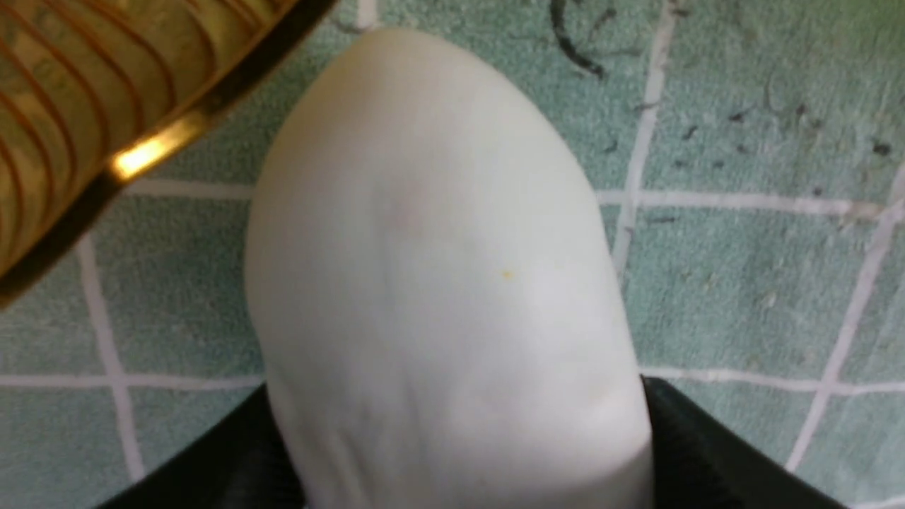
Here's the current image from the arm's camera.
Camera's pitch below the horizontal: 64°
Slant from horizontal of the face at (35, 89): 44°
